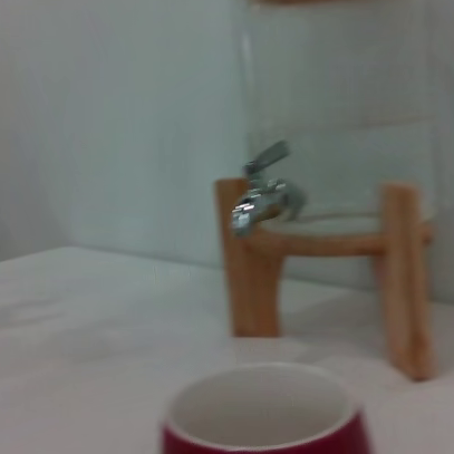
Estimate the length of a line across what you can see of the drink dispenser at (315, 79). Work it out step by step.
Real span ≈ 14.0 cm
Opposite edges: (244, 80), (426, 79)
Apparent span = √((426 - 244)² + (80 - 79)²) = 182 px
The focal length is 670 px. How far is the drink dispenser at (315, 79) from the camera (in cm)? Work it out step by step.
Distance from the camera = focal length · real span / apparent span = 670 · 14.0 / 182 = 51.5 cm
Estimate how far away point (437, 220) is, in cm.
64.3
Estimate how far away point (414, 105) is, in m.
0.517
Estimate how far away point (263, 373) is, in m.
0.315
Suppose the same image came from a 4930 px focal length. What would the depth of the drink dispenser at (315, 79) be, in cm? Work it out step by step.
Distance from the camera = focal length · real span / apparent span = 4930 · 14.0 / 182 = 379.2 cm
